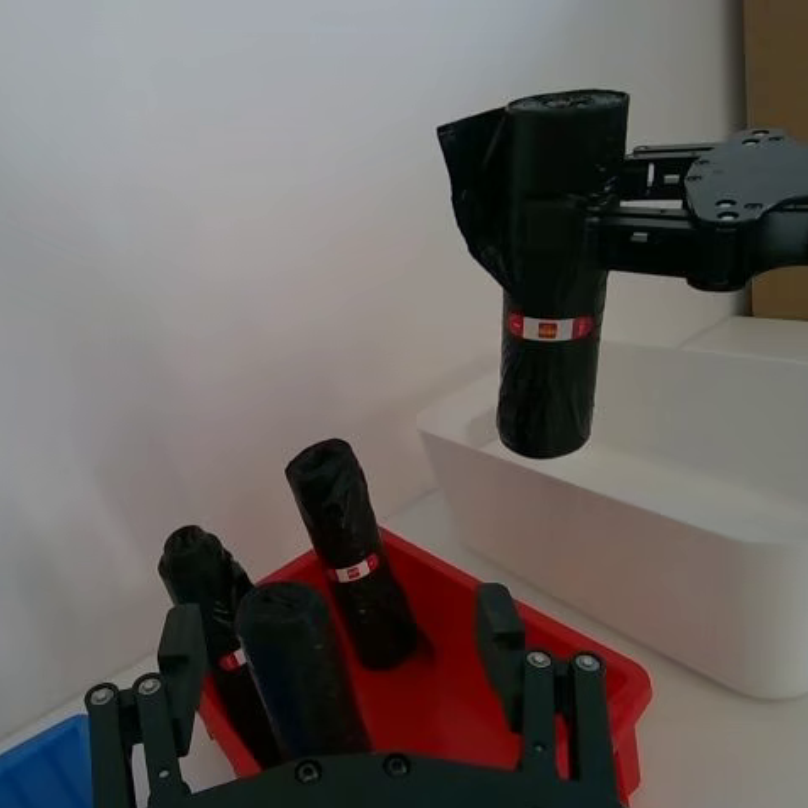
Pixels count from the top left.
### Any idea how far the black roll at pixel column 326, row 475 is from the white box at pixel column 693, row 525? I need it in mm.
192 mm

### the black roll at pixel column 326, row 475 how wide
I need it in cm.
3.8 cm

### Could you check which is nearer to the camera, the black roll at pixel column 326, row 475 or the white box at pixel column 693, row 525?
The white box

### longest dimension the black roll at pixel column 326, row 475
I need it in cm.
15.6 cm

